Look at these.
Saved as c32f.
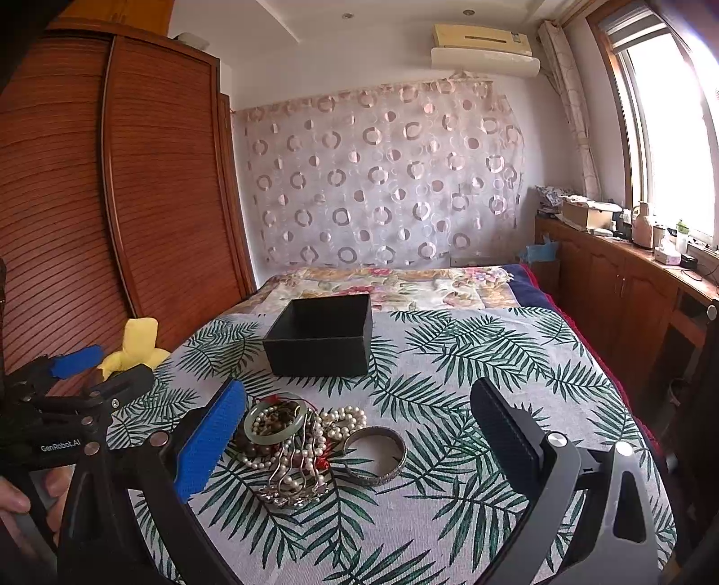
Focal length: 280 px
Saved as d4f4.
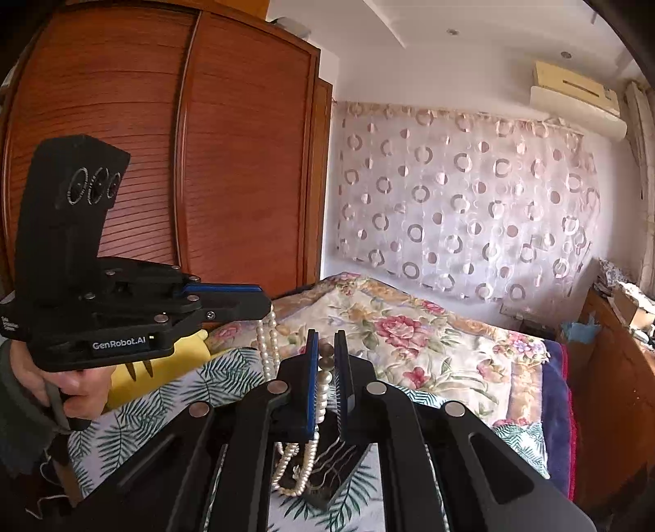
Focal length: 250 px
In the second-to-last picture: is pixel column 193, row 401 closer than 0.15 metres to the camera no
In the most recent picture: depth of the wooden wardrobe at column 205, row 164 It's about 0.81 metres away.
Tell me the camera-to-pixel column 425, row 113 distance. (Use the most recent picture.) Its depth is about 1.59 metres.
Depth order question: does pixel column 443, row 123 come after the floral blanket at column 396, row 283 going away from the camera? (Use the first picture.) yes
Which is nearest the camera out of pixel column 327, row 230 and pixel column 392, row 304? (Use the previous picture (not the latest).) Pixel column 392, row 304 sits closer.
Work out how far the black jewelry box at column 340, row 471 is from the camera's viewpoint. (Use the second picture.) The camera is 0.26 metres from the black jewelry box at column 340, row 471.
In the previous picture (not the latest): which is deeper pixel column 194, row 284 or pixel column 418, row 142 Pixel column 418, row 142 is the more distant one.
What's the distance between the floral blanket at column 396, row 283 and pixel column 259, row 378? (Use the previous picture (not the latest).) That's roughly 1.12 metres.
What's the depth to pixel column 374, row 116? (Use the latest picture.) Around 1.83 metres.
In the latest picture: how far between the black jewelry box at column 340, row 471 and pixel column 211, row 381 Straight line: 0.30 metres.
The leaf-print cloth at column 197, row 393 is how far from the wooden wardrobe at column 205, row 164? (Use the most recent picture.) I get 0.80 metres.
